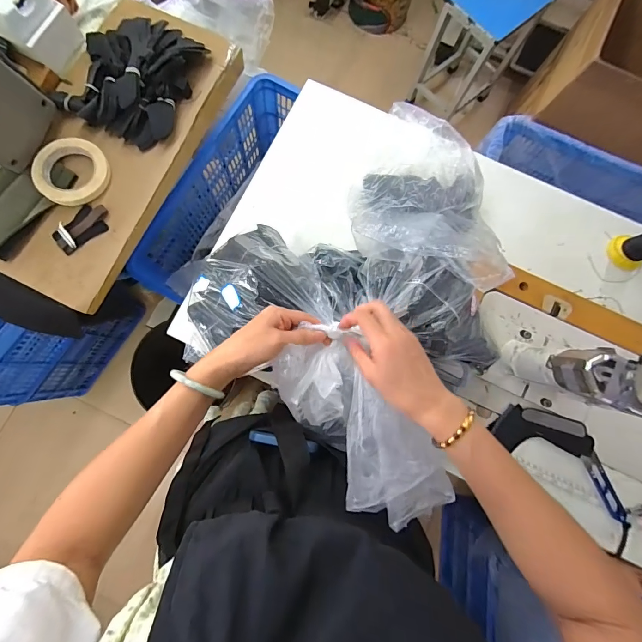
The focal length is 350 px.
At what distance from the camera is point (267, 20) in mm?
814

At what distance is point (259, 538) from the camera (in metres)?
0.238

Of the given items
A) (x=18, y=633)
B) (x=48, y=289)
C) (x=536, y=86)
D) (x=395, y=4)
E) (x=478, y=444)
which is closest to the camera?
(x=18, y=633)

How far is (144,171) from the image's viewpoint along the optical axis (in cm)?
56.7

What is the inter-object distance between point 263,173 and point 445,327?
400 millimetres

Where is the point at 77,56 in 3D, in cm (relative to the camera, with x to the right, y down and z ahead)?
(-42.9, -46.8, 56.9)

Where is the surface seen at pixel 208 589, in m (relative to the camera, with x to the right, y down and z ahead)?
(-0.064, 0.151, 0.205)

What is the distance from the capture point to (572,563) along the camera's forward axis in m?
0.327

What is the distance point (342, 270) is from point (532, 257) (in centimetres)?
42.2

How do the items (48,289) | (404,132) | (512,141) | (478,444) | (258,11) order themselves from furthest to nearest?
1. (512,141)
2. (258,11)
3. (404,132)
4. (48,289)
5. (478,444)

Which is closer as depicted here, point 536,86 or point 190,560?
point 190,560

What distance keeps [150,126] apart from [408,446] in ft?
2.006

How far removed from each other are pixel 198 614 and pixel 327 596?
0.073 meters

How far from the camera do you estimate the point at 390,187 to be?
0.489 metres

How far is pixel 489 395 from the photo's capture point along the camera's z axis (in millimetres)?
574

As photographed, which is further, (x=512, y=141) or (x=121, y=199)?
(x=512, y=141)

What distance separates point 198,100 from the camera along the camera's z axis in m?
0.586

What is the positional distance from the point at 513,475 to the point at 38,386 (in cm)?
113.4

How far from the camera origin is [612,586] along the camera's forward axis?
314mm

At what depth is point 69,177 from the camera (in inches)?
21.36

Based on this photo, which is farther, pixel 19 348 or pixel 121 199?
pixel 19 348

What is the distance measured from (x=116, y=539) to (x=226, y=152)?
2.700ft

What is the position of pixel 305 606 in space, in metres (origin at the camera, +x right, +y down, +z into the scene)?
(-0.010, 0.160, 0.207)
